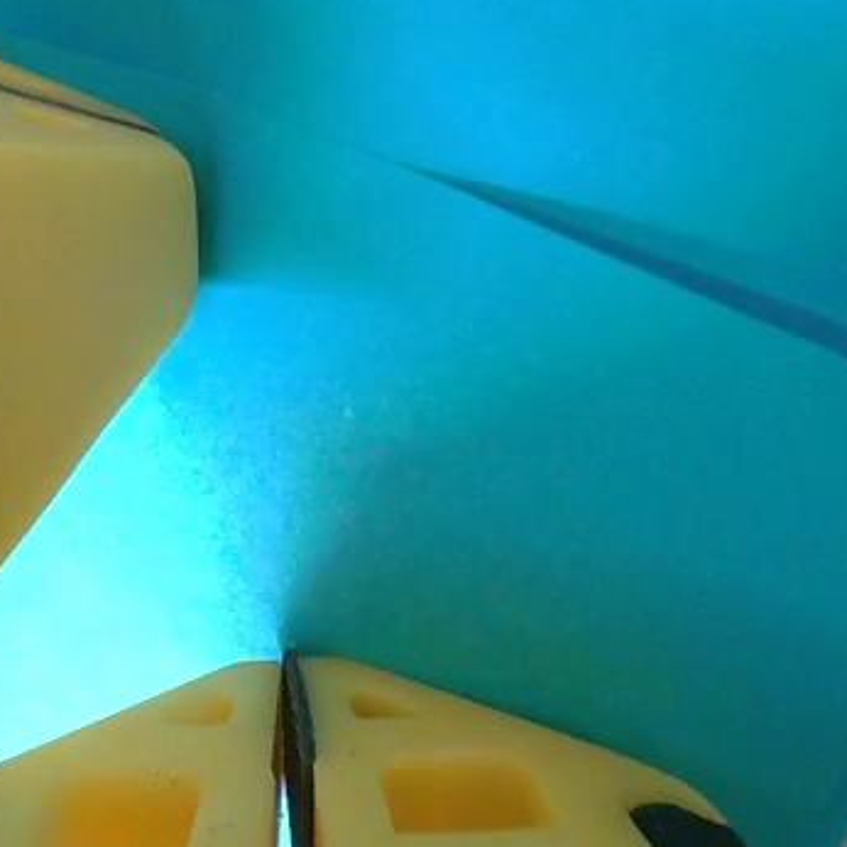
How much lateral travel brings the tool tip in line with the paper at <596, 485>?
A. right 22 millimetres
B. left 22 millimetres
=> A
